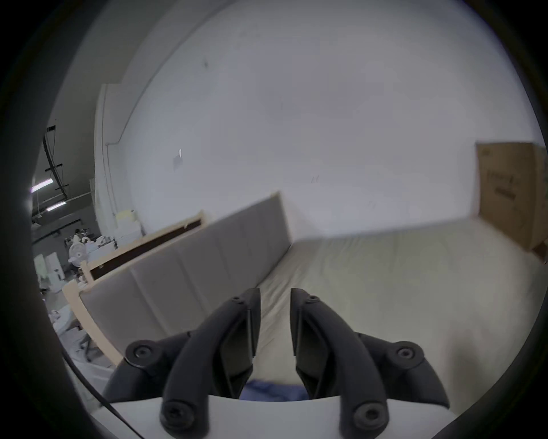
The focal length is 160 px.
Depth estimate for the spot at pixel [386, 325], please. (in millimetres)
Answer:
~335 millimetres
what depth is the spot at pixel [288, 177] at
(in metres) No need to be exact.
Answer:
~1.08 metres
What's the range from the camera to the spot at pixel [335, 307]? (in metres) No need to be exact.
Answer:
~0.49 metres
